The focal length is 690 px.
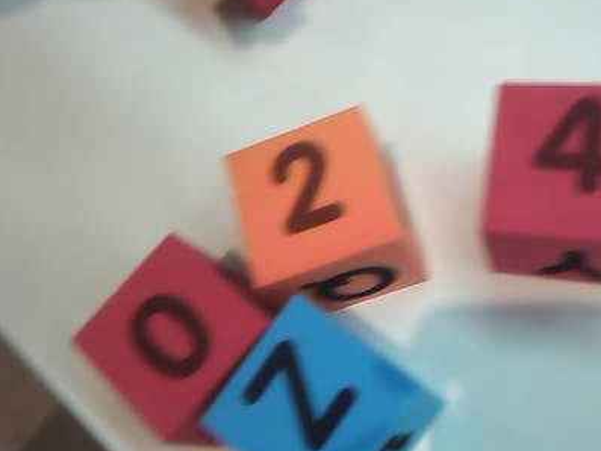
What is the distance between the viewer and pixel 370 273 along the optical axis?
23.2 centimetres

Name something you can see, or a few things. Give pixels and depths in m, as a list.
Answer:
- red block (577,173): 0.198 m
- orange block (317,209): 0.223 m

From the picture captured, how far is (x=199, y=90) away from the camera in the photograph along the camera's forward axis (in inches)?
12.62

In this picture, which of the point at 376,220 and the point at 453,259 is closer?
the point at 376,220

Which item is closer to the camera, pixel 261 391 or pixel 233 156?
pixel 261 391

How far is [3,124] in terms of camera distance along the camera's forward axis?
353 mm

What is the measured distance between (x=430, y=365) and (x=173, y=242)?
0.329 feet

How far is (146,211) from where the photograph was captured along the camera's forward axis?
309mm

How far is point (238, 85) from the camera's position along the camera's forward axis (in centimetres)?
31.4

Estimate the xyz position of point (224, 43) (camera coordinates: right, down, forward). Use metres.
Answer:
(-0.034, -0.082, 0.324)

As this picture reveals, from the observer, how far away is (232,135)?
1.005 feet

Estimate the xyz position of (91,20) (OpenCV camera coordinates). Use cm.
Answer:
(-10.1, -9.9, 35.7)

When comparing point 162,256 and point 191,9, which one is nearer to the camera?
point 162,256

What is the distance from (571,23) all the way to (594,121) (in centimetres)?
8.5

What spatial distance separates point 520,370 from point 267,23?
189 mm

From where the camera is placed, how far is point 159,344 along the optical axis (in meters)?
0.23

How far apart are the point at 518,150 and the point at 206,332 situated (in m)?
0.11

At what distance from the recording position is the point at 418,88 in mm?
283
